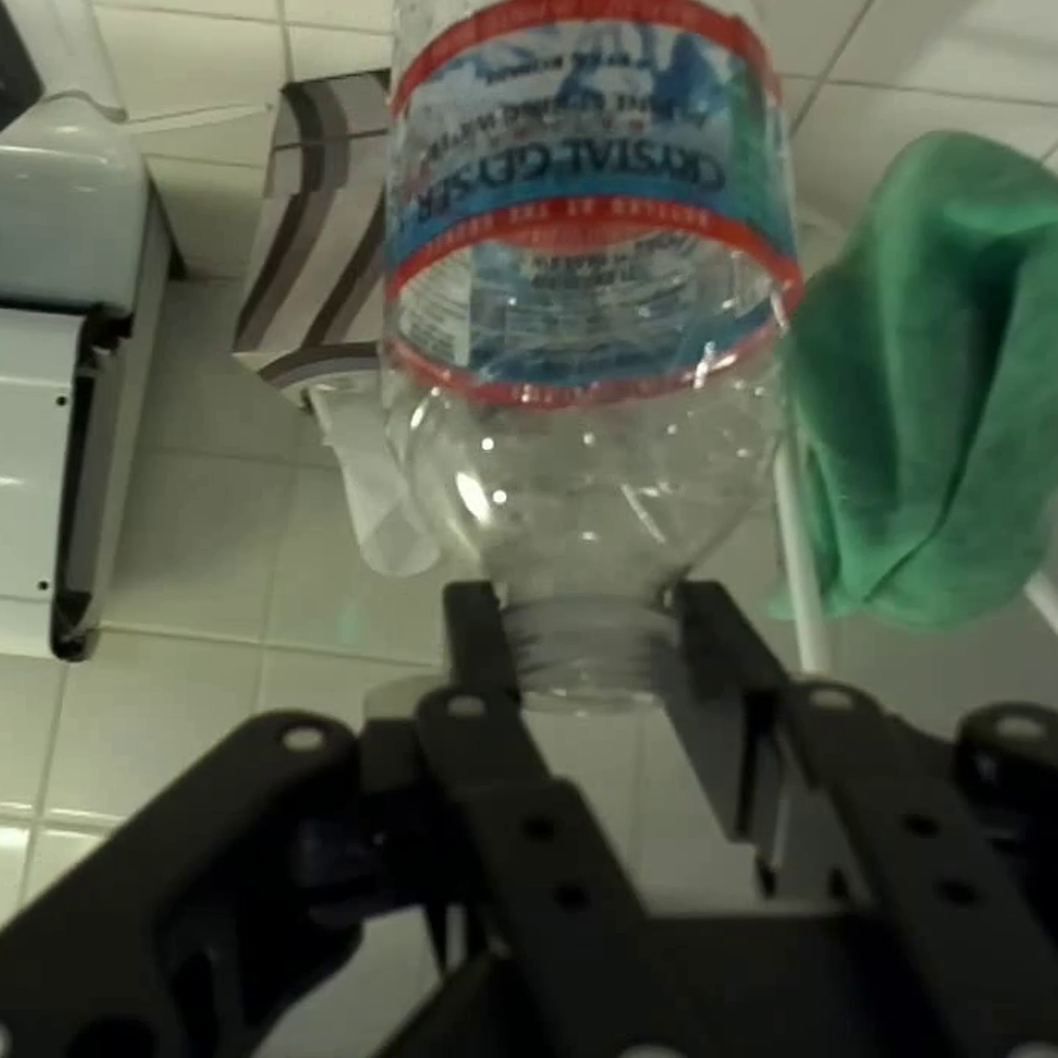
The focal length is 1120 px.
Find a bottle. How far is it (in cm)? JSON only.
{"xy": [589, 130], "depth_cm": 15.3}
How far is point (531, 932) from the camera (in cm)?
8.4
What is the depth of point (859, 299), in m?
0.340
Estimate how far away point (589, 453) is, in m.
0.153
